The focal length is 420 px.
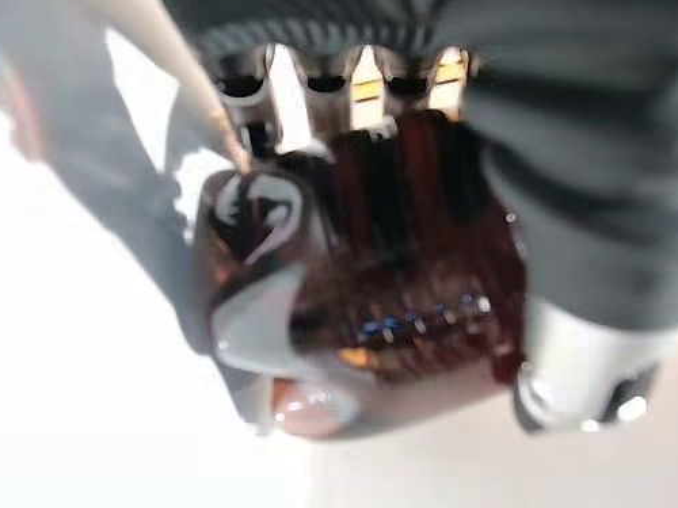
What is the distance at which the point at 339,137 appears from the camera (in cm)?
11.2

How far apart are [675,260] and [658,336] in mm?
17

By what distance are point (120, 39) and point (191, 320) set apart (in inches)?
3.16

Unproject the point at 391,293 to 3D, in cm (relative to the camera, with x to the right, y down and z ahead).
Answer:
(1.2, 0.9, 9.8)

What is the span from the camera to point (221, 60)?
11.6cm

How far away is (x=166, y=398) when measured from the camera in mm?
134

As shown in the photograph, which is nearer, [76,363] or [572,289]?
[572,289]

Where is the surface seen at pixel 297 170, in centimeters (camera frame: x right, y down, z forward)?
(-1.0, -2.0, 11.0)

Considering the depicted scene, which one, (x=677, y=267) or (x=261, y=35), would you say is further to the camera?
(x=261, y=35)

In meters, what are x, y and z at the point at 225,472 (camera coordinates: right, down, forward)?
(-0.046, 0.088, 0.168)

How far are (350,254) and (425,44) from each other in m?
0.05

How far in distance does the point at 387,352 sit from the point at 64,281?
77mm

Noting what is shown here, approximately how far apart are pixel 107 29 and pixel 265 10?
0.239ft

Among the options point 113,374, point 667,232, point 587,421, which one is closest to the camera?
point 667,232

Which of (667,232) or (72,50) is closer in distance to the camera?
(667,232)

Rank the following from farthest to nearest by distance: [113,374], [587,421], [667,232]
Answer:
[113,374] > [587,421] > [667,232]

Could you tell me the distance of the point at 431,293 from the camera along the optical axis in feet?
0.32

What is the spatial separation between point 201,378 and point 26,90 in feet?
0.30

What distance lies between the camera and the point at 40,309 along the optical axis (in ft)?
0.33

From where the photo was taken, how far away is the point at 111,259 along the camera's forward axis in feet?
0.39

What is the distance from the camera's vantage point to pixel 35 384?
0.10m

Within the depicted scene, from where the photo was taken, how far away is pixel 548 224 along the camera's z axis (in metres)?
0.06

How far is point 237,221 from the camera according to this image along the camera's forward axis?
109mm
